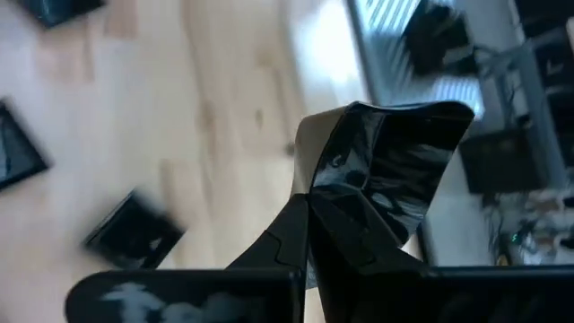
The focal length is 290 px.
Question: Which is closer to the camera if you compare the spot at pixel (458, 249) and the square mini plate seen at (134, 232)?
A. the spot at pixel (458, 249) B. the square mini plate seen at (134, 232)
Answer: B. the square mini plate seen at (134, 232)

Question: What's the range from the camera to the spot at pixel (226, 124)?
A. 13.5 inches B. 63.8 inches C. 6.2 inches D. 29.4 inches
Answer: A. 13.5 inches

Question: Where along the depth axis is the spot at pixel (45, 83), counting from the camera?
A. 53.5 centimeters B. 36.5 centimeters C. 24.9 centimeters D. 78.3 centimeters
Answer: C. 24.9 centimeters

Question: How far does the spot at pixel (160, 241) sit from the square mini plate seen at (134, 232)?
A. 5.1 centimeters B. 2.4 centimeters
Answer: B. 2.4 centimeters

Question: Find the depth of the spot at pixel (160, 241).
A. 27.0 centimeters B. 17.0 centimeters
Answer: A. 27.0 centimeters

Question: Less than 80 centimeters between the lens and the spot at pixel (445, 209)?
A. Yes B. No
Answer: B. No

